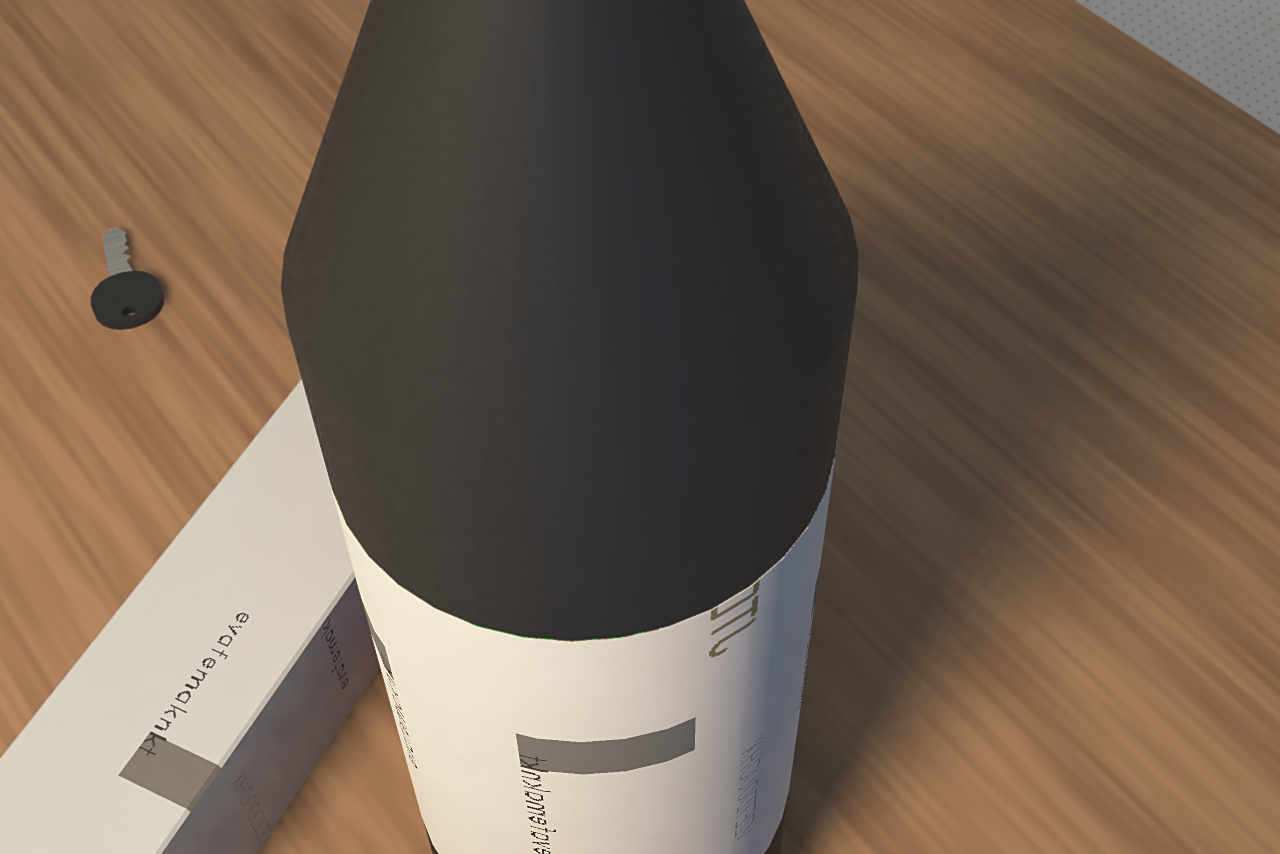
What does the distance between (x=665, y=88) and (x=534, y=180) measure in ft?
0.056

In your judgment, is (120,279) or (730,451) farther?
(120,279)

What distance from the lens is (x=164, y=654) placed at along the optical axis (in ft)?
1.121

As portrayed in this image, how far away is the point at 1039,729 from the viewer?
37.4 centimetres

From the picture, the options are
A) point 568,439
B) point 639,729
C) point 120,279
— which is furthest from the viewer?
point 120,279

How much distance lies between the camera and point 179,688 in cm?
33.7

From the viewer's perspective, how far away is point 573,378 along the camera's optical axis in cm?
18.2

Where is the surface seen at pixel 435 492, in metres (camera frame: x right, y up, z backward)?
(-0.025, -0.008, -0.196)

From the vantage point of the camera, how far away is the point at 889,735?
1.225 ft

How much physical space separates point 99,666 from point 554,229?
21.0cm

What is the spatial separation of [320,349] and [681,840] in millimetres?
122

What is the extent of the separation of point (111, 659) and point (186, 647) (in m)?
0.016

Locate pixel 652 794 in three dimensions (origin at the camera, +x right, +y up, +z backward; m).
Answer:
(0.002, -0.059, -0.257)

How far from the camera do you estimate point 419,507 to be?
20.1cm

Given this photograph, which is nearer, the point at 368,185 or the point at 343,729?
the point at 368,185

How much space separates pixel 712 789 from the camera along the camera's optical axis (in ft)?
0.872

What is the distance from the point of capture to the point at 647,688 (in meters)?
0.230

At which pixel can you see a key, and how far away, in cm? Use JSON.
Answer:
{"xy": [124, 288], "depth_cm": 46.0}
